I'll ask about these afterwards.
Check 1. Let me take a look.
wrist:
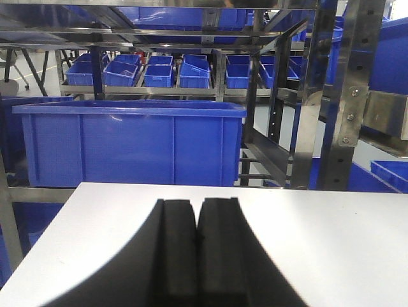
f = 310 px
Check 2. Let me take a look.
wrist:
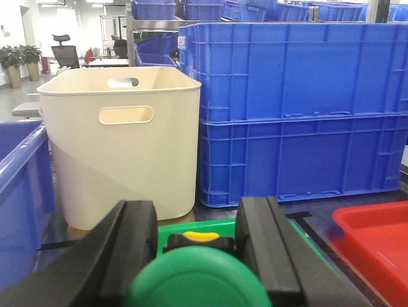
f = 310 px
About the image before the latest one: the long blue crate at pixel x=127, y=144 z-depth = 63.8cm
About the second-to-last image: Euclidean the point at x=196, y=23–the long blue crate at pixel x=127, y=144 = 49.5cm
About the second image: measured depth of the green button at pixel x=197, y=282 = 7.4cm
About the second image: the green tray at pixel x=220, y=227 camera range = 47.2cm
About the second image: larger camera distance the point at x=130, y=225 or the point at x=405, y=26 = the point at x=405, y=26
